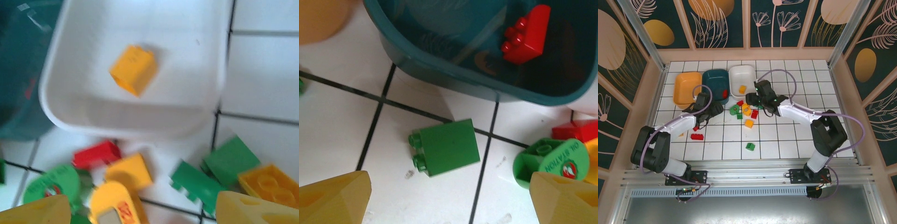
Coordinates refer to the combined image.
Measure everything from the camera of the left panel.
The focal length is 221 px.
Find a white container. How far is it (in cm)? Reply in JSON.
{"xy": [126, 114], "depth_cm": 24.7}
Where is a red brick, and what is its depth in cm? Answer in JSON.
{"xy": [97, 154], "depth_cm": 20.8}
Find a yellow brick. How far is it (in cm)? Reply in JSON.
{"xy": [128, 172], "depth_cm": 20.8}
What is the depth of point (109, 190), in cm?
19.4
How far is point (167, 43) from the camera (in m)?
0.263
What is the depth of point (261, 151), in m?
0.201
